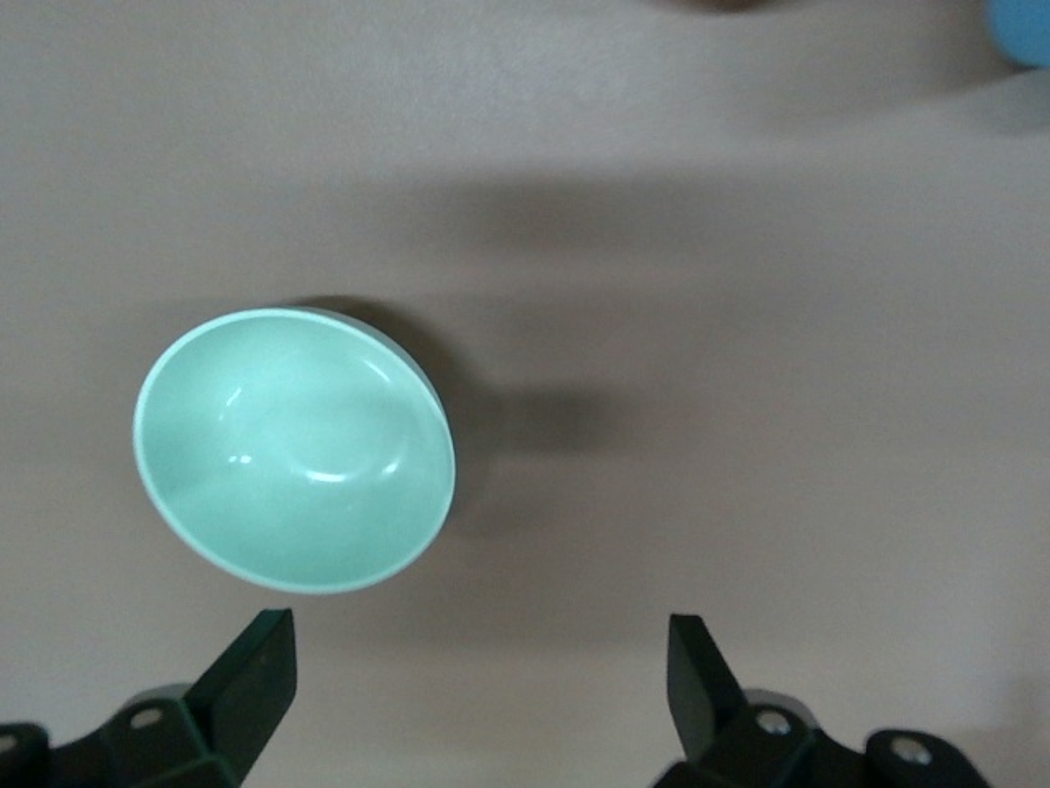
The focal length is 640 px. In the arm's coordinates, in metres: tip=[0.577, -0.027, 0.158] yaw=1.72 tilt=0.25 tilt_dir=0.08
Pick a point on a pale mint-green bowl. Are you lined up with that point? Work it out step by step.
Pale mint-green bowl: at (297, 460)
Spot straight below the gripper: (509, 398)
Gap right in the image ≈ -0.109 m
Gap up in the image ≈ -0.032 m
Image right, in the arm's axes = (cos(yaw), sin(yaw)) = (cos(1.72), sin(1.72)) = (-0.149, 0.989)
Image up, in the arm's axes = (-sin(yaw), cos(yaw)) = (-0.989, -0.149)
Move = gap right × image right + gap up × image up = -0.109 × (-0.149, 0.989) + (-0.032) × (-0.989, -0.149) = (0.048, -0.103) m
Target = tip + move = (0.577, -0.027) + (0.048, -0.103) = (0.625, -0.130) m
Length of the move = √(0.048² + (-0.103)²) = 0.114 m
Lined up (within 0.02 m)? 0.114 ≥ 0.02, so no
